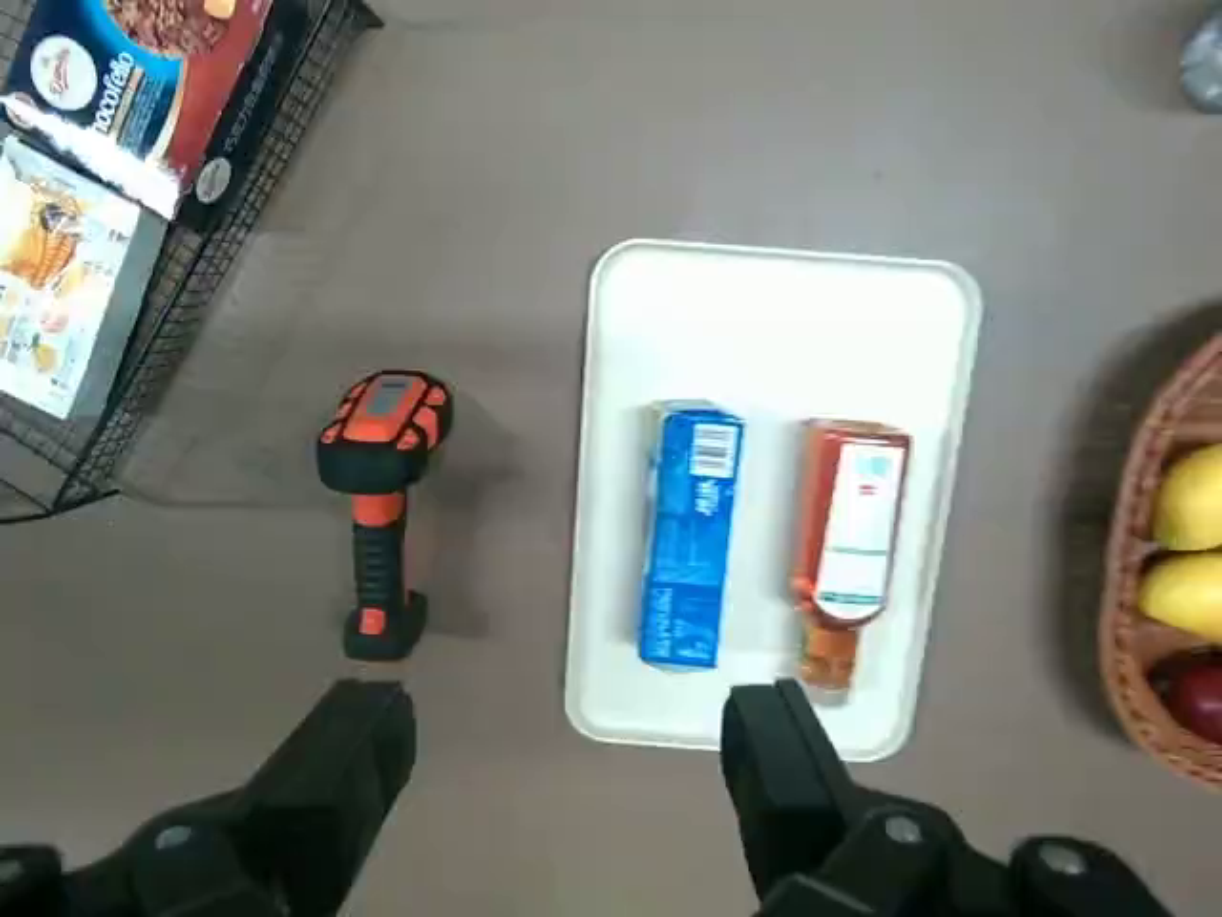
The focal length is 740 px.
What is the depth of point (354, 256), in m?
0.51
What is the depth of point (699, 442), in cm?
47.3
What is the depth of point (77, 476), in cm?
50.4
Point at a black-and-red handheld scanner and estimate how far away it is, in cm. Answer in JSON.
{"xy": [384, 434], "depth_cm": 45.6}
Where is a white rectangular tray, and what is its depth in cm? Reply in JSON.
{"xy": [787, 339], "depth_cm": 51.2}
